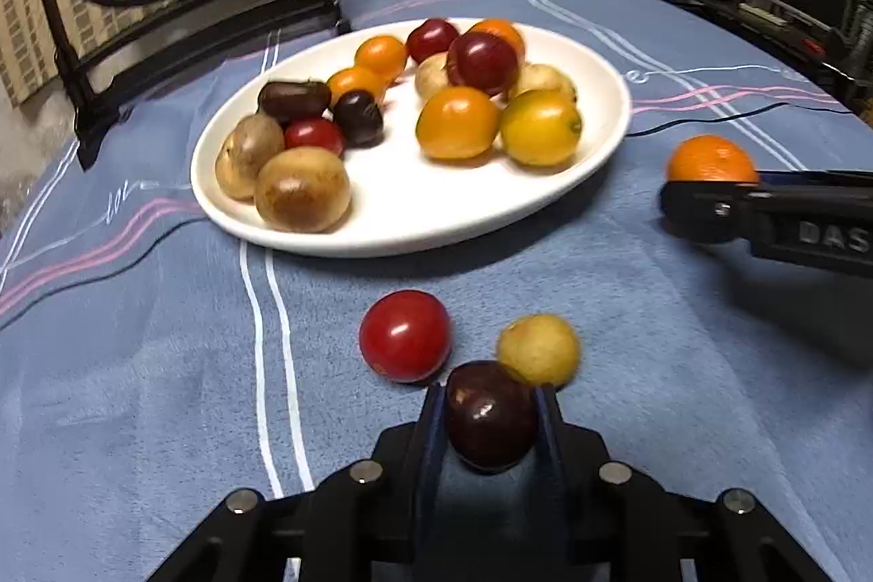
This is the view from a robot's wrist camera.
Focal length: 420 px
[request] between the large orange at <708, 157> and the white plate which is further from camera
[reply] Of the pair the large orange at <708, 157> and the white plate, the one farther out is the white plate.
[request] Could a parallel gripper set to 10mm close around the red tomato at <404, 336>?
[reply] No.
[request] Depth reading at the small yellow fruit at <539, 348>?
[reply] The estimated depth of the small yellow fruit at <539, 348> from the camera is 124mm.
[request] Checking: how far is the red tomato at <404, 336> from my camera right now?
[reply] From the viewpoint of this photo, the red tomato at <404, 336> is 125mm away.
